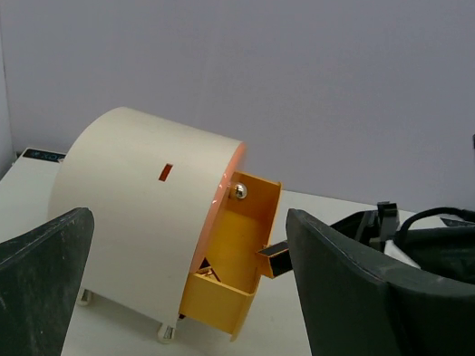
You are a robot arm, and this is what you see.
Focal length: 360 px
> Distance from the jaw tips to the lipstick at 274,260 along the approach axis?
approximately 0.075 metres
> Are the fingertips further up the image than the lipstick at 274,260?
yes
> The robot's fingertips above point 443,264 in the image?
yes
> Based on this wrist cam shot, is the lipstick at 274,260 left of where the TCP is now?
no
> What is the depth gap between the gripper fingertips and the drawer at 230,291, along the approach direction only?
approximately 0.051 metres
